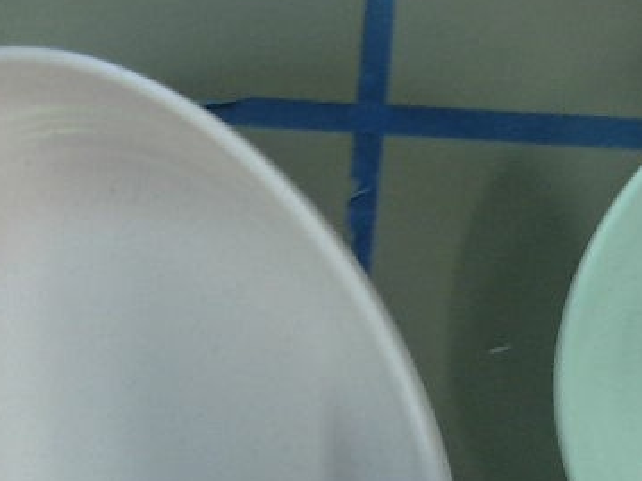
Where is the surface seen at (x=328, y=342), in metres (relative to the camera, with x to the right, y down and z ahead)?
(0.001, 0.019, 0.156)

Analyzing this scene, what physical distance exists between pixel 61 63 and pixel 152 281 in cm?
4.9

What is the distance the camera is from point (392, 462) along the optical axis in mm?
150

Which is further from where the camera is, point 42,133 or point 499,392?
point 499,392

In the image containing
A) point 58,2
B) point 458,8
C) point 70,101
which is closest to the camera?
point 70,101

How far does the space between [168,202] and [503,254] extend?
0.14m

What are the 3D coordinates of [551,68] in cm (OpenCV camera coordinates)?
(7.6, -5.7, 27.0)

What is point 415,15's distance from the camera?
275 mm

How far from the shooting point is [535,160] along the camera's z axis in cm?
27.2

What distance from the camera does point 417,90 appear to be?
0.28 meters

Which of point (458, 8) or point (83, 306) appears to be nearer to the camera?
point (83, 306)

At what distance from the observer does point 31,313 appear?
8.06 inches

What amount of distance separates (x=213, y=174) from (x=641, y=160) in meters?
0.16

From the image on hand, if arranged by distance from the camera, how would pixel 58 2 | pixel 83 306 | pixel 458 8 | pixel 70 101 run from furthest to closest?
pixel 58 2, pixel 458 8, pixel 83 306, pixel 70 101

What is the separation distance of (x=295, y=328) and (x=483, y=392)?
0.14 meters

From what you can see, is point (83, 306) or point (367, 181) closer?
point (83, 306)

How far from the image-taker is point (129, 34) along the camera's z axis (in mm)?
289

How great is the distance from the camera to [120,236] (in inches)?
7.33

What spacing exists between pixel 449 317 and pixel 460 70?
0.08 m

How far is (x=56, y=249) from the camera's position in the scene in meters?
0.20

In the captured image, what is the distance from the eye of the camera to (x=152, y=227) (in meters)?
0.18

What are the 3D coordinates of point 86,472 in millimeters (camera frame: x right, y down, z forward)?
(-56, 55, 201)
